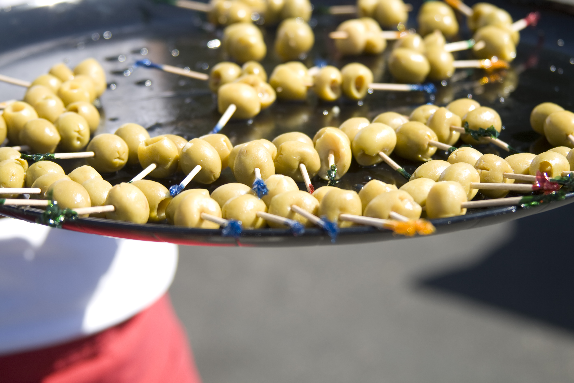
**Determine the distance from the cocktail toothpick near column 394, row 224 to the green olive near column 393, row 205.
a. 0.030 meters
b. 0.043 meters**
a

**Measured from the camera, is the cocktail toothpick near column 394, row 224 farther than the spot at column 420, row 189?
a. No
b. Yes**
a

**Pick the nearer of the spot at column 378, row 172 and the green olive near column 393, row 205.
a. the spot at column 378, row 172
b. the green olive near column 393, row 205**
b

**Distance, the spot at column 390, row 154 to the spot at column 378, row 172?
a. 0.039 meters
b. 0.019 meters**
b

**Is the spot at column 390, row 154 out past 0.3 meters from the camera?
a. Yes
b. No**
a

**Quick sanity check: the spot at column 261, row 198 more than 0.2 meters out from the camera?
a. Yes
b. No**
a

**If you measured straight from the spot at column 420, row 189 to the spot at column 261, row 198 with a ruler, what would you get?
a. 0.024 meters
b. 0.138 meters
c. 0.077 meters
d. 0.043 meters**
c

